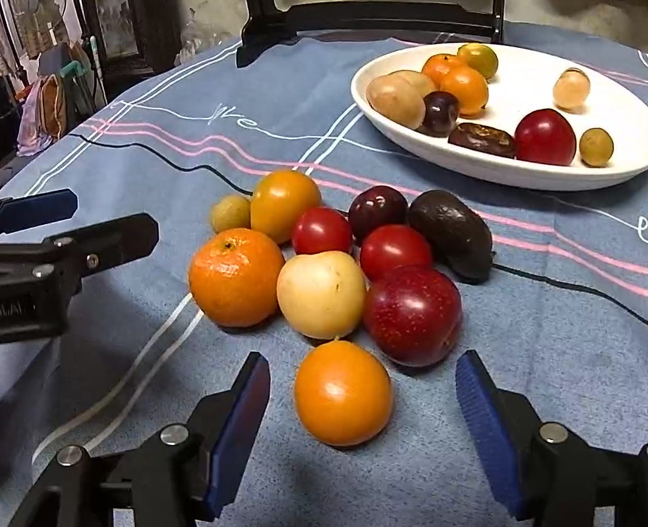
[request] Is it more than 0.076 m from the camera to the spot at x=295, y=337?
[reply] yes
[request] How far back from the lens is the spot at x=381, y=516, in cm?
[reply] Depth: 10.8 cm.
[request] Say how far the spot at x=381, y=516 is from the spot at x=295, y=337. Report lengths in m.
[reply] I get 0.087 m.
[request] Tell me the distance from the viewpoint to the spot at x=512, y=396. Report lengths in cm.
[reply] The depth is 8.5 cm.
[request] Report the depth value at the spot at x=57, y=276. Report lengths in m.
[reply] It's roughly 0.088 m from the lens.
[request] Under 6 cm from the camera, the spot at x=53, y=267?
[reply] no
